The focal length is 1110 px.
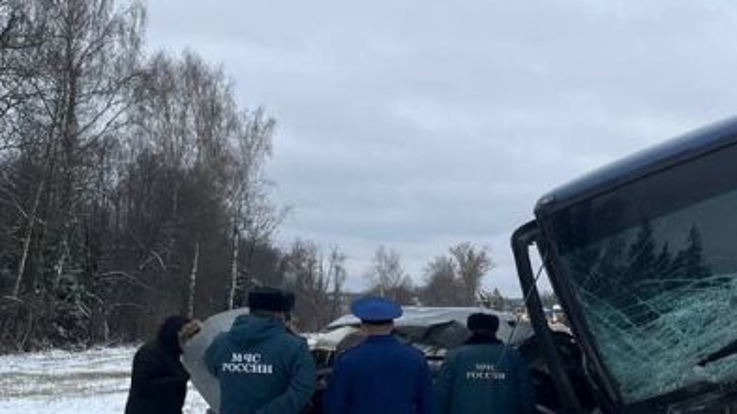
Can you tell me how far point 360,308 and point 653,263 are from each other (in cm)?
197

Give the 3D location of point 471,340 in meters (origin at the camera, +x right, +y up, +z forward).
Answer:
(0.79, -1.02, 8.43)

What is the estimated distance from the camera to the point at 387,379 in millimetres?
6510

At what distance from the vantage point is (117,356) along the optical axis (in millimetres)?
39911

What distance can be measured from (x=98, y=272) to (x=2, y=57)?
79.0 ft

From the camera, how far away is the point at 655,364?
7.05m

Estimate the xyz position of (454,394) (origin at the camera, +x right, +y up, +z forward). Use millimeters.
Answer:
(632, -1372, 8051)

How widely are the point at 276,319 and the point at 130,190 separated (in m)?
48.1

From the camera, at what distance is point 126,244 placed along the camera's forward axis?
53.6 metres

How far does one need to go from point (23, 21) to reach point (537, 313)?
25.0 m

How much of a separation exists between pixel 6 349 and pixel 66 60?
385 inches

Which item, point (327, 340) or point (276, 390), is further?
point (327, 340)

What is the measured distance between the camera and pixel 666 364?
702 cm

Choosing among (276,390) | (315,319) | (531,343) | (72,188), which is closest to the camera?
(276,390)

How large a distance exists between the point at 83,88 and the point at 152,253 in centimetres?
1415

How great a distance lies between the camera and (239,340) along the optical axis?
644 cm

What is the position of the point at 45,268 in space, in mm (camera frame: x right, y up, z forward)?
(-12816, -2537, 45842)

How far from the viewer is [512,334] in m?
8.63

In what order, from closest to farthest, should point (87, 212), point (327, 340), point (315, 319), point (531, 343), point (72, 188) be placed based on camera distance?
point (531, 343) → point (327, 340) → point (72, 188) → point (87, 212) → point (315, 319)

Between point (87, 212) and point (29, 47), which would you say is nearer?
point (29, 47)

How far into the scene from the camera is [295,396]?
246 inches

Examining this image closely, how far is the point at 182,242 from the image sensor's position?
52.3m

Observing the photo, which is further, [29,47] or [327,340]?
[29,47]
